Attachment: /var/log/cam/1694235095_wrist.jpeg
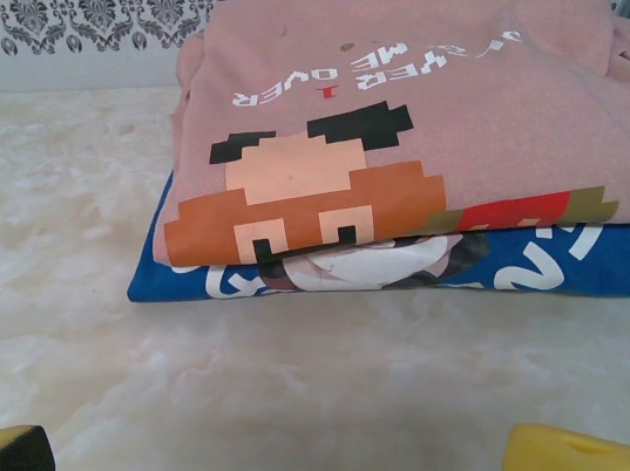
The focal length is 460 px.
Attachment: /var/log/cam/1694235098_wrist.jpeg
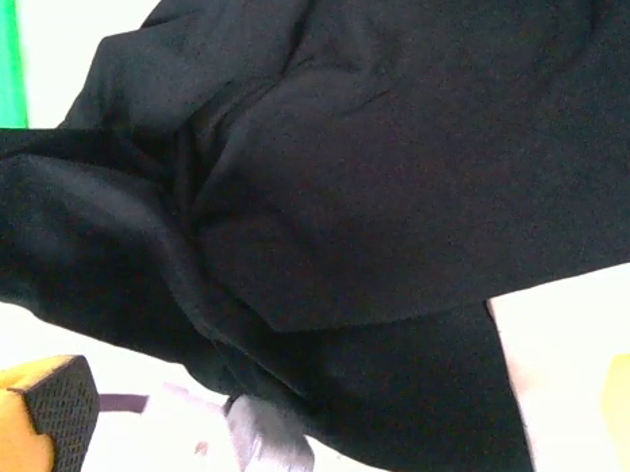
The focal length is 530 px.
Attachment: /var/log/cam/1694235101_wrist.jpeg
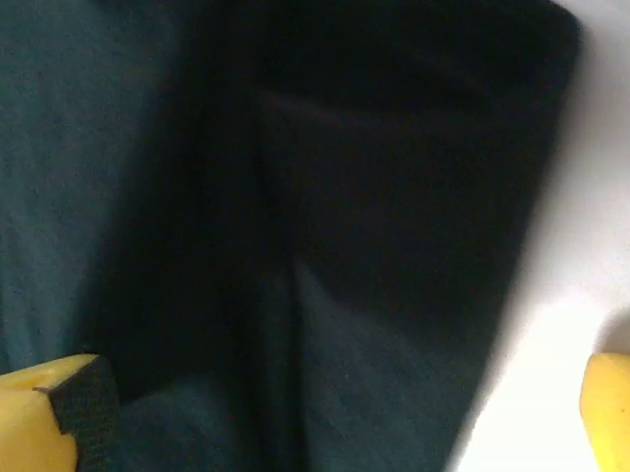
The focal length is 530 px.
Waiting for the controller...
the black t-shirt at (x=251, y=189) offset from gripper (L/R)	Left by 2.1 cm
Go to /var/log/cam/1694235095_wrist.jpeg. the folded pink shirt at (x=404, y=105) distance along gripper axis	13.4 cm
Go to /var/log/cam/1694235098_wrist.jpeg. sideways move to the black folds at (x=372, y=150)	Right by 1.6 cm
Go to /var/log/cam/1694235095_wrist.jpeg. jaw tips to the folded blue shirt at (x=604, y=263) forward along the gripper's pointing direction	11.2 cm
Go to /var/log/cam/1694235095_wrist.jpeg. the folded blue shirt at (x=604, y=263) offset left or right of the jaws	Right by 14.3 cm
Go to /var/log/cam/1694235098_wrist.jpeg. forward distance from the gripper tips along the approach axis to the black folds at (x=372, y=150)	22.1 cm
